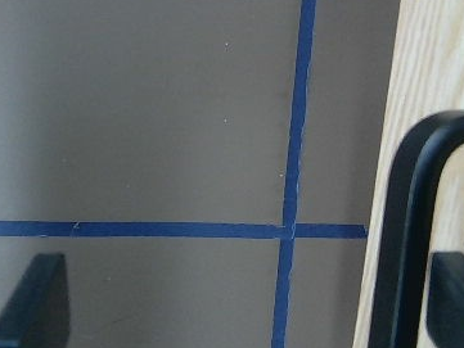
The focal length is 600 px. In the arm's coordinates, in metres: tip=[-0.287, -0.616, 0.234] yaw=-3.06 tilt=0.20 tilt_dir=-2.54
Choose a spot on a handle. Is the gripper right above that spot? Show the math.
Handle: at (411, 256)
Spot straight below the gripper: (166, 148)
Offset right in the image: about 0.034 m
Offset up in the image: about 0.009 m (as if seen from straight overhead; perspective puts the point's pixel below the landing spot)
Image right, in the arm's axes = (cos(yaw), sin(yaw)) = (cos(-3.06), sin(-3.06)) = (-0.997, -0.082)
Image up, in the arm's axes = (-sin(yaw), cos(yaw)) = (0.082, -0.997)
Move = offset right * image right + offset up * image up = 0.034 * (-0.997, -0.082) + 0.009 * (0.082, -0.997) = (-0.033, -0.012) m
Target = tip + move = (-0.287, -0.616) + (-0.033, -0.012) = (-0.320, -0.628) m
Length of the move = sqrt((-0.033)^2 + (-0.012)^2) = 0.035 m
Lined up (within 0.02 m)? 0.035 >= 0.02, so no
